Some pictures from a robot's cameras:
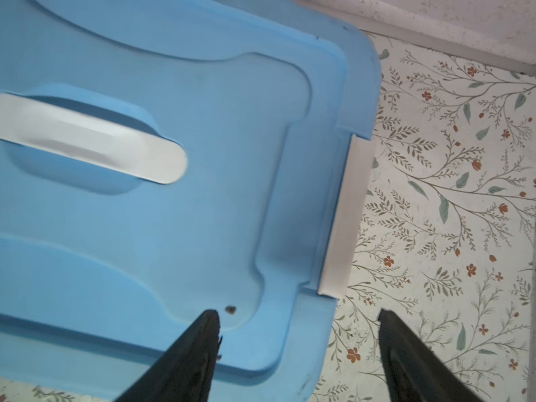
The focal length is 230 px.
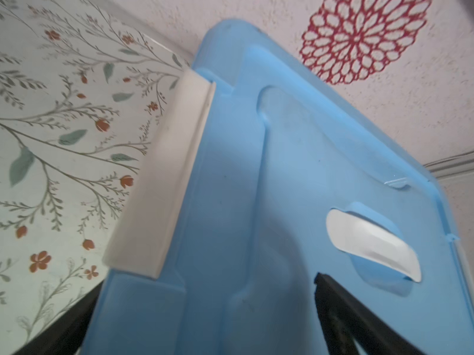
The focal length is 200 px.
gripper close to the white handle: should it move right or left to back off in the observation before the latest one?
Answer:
right
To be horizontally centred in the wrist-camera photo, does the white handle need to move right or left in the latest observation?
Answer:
left
